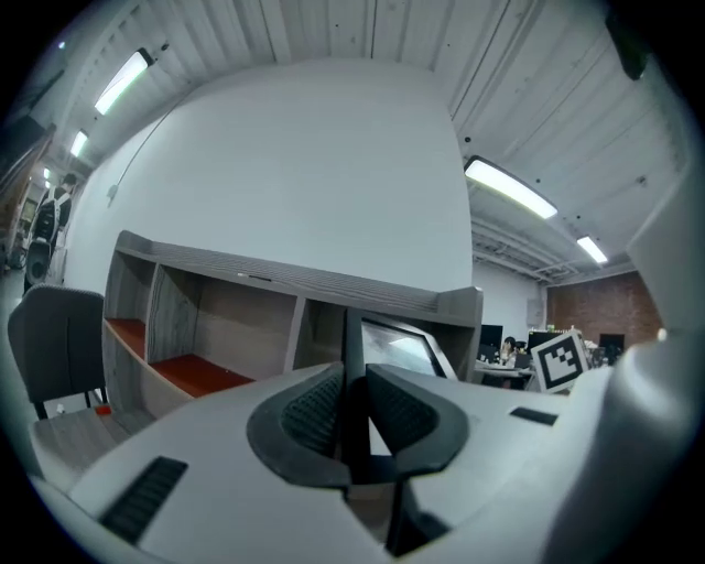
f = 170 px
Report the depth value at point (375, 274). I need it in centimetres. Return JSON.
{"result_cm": 34.5}

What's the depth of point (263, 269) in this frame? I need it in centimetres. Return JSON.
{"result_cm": 33.1}

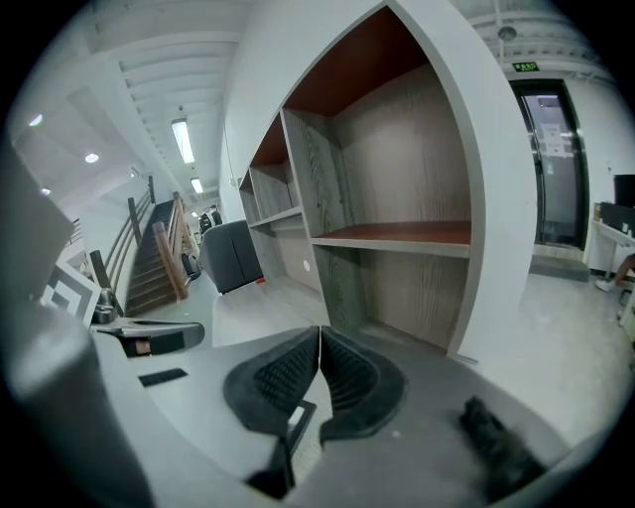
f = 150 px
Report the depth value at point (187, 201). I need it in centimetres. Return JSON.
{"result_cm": 320.8}

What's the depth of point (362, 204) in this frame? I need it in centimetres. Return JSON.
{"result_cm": 32.0}

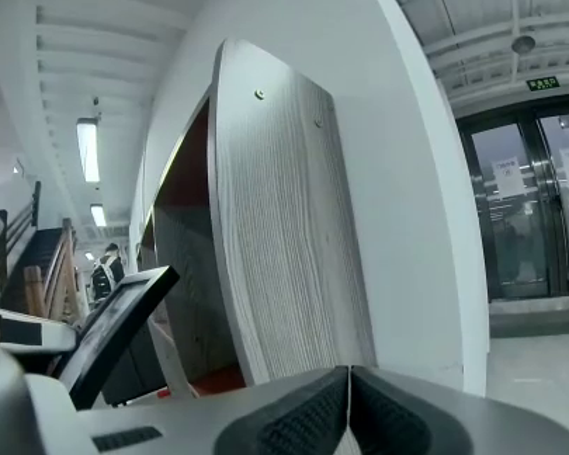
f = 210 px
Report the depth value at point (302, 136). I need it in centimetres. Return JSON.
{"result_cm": 17.8}

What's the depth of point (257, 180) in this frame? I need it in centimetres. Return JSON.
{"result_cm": 14.1}

